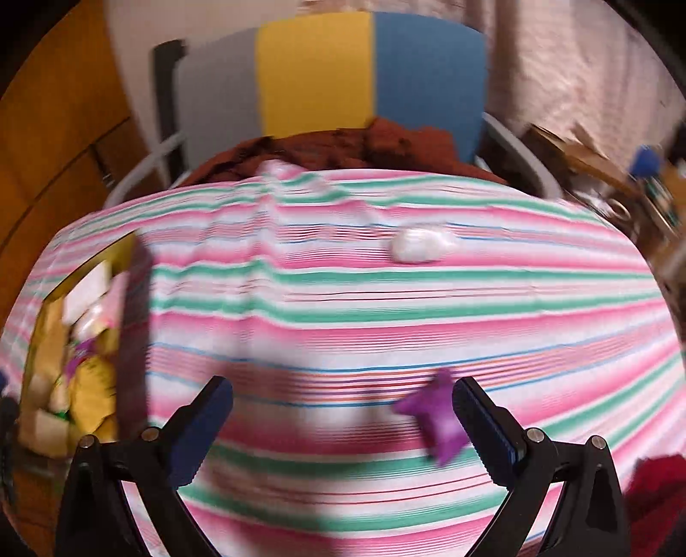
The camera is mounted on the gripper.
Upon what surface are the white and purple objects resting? A table with a striped cloth
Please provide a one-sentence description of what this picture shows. Two dark gripper fingers extend over a table covered with a striped cloth, on which there are a purple star-shaped object, a small white object and an open box of assorted items, with a grey, yellow and blue chair back behind it.
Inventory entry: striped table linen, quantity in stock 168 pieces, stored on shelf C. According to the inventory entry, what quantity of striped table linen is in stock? The quantity in stock is 168 pieces.
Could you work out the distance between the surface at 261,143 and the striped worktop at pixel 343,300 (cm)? Approx. 52.5 centimeters.
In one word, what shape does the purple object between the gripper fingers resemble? Star
